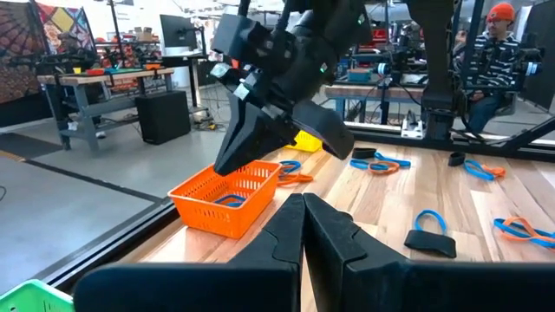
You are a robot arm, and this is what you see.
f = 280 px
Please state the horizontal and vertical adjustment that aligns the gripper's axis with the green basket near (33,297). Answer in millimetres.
214 millimetres left and 132 millimetres down.
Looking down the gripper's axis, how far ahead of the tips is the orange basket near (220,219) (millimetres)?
212 millimetres.
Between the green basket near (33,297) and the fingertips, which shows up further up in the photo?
The fingertips.
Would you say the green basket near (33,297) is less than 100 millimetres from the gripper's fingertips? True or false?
False.
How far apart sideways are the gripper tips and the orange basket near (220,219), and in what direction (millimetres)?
85 millimetres left.
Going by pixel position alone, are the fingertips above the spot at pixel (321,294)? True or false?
True.
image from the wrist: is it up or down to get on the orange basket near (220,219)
Down.
